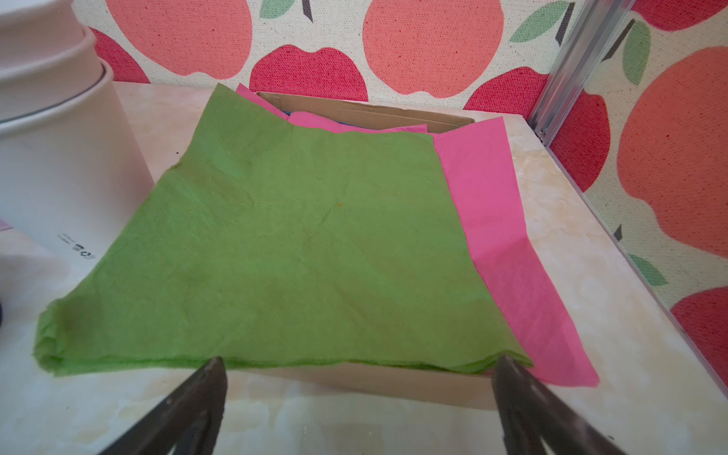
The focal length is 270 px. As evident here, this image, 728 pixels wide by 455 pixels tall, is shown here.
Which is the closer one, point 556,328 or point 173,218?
point 556,328

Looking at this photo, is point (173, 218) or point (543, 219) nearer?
point (173, 218)

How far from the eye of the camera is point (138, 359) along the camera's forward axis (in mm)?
98

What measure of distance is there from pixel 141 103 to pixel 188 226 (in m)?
0.297

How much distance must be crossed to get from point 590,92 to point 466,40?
0.177m

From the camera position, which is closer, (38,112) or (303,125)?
(38,112)

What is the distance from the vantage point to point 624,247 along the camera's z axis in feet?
1.023

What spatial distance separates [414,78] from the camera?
0.401 metres

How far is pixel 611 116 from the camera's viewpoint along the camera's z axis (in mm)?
331

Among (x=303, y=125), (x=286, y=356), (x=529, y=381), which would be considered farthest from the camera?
(x=303, y=125)

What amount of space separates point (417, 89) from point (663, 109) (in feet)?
0.894

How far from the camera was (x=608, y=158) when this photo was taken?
1.096 ft

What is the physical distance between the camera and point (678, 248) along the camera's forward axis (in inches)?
10.21

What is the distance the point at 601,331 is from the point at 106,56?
0.647 metres

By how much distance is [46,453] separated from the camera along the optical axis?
0.431ft

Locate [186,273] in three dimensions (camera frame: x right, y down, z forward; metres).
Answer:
(-0.087, 0.021, 0.133)

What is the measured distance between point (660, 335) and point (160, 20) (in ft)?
1.982

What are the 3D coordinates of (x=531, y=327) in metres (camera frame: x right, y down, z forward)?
(0.077, 0.043, 0.130)

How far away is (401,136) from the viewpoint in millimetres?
250

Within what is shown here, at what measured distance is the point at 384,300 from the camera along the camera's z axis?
14.2 centimetres

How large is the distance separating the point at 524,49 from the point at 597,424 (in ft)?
1.337

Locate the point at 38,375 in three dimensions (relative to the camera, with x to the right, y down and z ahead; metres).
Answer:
(-0.178, 0.076, 0.150)

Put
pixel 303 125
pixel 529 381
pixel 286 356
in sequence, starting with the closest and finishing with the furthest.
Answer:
1. pixel 529 381
2. pixel 286 356
3. pixel 303 125
